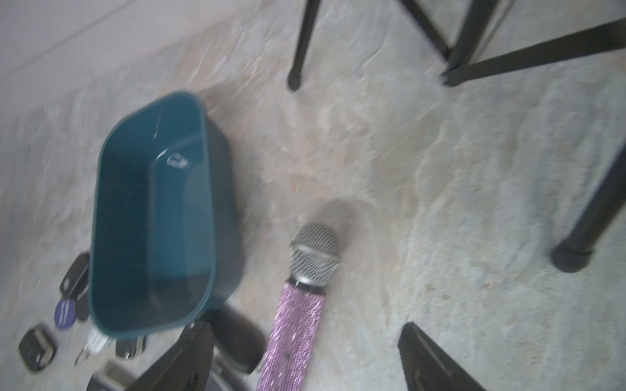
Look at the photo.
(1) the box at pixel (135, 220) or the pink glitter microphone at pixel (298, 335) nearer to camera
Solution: pink glitter microphone
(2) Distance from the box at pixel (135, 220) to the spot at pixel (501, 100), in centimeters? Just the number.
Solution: 44.2
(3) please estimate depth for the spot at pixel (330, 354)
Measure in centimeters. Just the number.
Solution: 21.4
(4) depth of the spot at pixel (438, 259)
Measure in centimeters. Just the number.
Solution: 20.3
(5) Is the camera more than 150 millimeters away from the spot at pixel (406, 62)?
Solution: Yep.
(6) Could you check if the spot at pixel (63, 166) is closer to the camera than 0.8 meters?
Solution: Yep.
